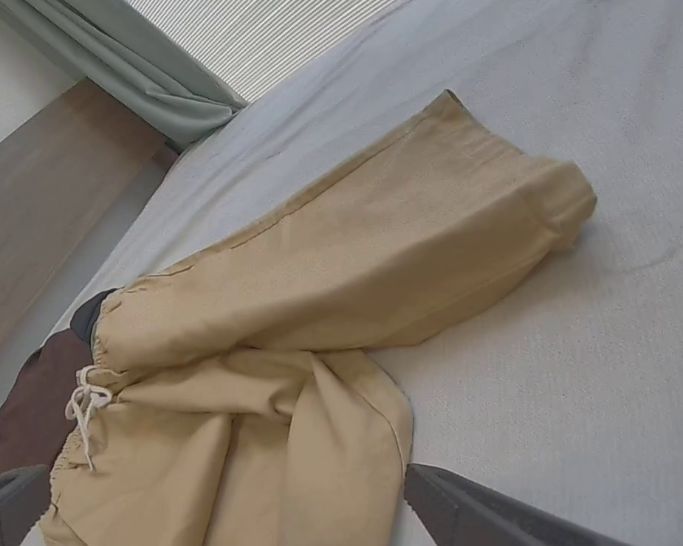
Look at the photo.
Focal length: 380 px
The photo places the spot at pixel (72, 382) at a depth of 399 millimeters.
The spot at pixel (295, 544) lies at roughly 143 millimeters from the camera.
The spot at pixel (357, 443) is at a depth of 161 millimeters.
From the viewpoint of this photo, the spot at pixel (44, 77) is 970 millimeters away.
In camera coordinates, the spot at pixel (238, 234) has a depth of 436 millimeters.
